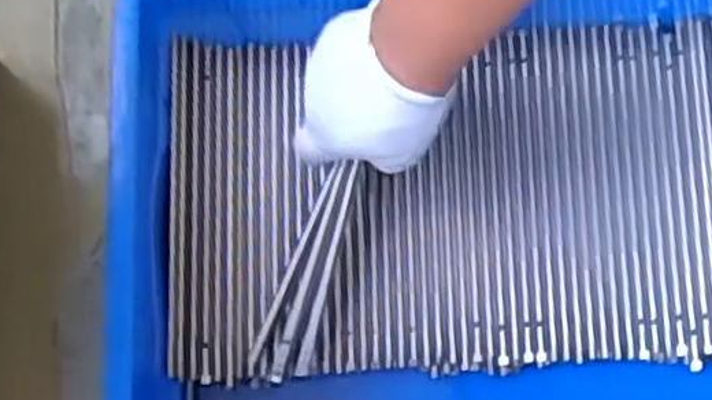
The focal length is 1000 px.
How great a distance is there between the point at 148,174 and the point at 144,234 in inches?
1.58

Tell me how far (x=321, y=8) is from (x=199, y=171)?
14.3 cm

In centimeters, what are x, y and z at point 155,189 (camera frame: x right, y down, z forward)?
(-13.0, -0.7, 66.9)

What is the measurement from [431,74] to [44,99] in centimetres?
37.1

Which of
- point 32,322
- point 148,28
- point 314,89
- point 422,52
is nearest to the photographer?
point 422,52

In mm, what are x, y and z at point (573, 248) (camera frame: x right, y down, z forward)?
(142, 32, 645)

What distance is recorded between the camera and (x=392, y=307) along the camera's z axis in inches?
25.33

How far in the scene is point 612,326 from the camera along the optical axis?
637mm

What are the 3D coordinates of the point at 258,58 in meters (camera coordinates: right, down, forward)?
(-0.068, -0.100, 0.715)

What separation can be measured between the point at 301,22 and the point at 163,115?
0.110 metres

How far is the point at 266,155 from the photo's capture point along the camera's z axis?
2.362 feet

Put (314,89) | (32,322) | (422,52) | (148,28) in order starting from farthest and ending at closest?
1. (32,322)
2. (148,28)
3. (314,89)
4. (422,52)

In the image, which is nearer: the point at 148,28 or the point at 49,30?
the point at 148,28

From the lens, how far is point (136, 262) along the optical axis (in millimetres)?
643

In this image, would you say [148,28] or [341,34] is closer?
[341,34]

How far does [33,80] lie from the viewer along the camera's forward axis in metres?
0.784

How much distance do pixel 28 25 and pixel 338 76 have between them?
317 millimetres

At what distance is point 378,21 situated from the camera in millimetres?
544

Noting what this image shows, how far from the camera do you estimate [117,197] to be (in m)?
0.650

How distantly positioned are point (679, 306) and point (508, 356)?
0.378ft

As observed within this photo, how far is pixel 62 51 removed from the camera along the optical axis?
774mm

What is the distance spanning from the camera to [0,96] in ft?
2.513
